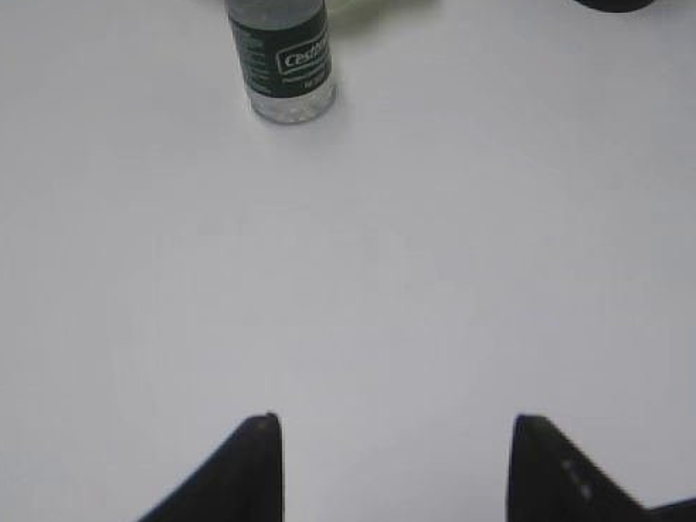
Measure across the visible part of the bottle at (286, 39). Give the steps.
True size: about 5.3 cm
Edges: (237, 45), (326, 35)
Apparent size = sqrt((326 - 237)^2 + (45 - 35)^2) = 90 px
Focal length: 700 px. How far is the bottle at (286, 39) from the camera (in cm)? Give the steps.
Distance = focal length * true size / apparent size = 700 * 5.3 / 90 = 41.2 cm
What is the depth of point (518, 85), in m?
0.481
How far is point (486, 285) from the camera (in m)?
0.396
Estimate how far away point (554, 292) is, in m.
0.393
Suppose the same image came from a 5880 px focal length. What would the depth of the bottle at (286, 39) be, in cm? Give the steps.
Distance = focal length * true size / apparent size = 5880 * 5.3 / 90 = 346.3 cm
